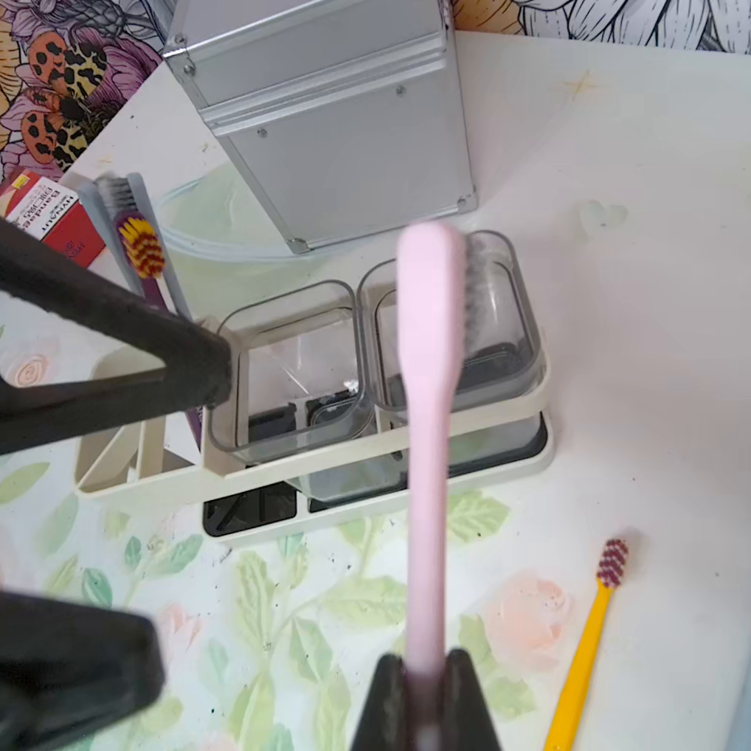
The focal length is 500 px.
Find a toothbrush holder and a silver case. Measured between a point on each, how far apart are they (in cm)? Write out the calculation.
Toothbrush holder: pixel (122, 465), depth ≈ 23.7 cm
Silver case: pixel (330, 81), depth ≈ 29.7 cm
Offset in the image plane ≈ 22.4 cm
Depth offset = 29.7 - 23.7 = 6.0 cm
Straight-line distance = √(offset in the image plane² + depth offset²) = √(22.4² + 6.0²) = 23.2 cm
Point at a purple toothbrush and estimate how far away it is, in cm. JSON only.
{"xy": [140, 249], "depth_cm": 20.3}
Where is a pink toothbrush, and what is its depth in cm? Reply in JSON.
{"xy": [426, 426], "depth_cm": 8.7}
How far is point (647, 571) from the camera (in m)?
0.259
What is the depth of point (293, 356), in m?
0.256
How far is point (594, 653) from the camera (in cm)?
24.7
